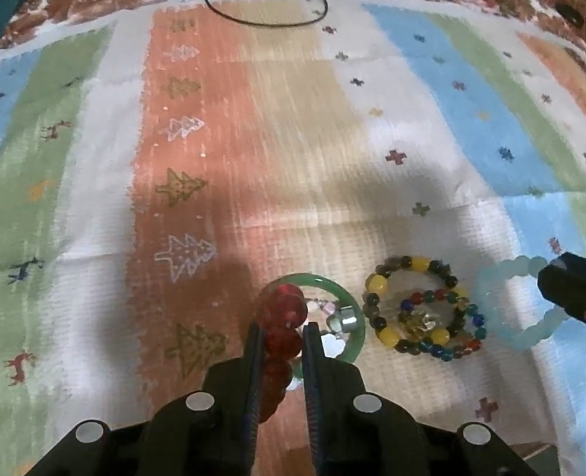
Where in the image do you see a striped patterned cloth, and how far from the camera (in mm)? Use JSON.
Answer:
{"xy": [217, 143], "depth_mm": 306}

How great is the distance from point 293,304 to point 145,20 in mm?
491

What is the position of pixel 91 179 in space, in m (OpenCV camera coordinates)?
(-0.177, -0.053, 0.276)

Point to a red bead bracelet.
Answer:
[281, 323]

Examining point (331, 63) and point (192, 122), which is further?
point (331, 63)

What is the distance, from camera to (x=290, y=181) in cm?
29.2

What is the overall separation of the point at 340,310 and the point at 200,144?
0.612 feet

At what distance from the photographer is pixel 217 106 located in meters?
0.330

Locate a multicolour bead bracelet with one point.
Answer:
[422, 312]

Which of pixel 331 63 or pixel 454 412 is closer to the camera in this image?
pixel 454 412

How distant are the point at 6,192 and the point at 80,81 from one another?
167mm

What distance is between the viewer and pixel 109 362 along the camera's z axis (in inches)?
8.04

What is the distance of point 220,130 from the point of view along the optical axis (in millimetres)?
314

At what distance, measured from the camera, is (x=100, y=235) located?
0.250 metres

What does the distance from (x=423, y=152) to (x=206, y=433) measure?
0.318 meters

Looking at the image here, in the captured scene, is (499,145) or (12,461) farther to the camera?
(499,145)

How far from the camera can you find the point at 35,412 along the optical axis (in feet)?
0.585

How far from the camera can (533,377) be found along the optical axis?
220 mm

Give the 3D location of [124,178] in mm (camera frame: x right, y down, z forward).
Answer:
(-143, -51, 278)

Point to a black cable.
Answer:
[264, 25]

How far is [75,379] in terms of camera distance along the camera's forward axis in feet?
0.640
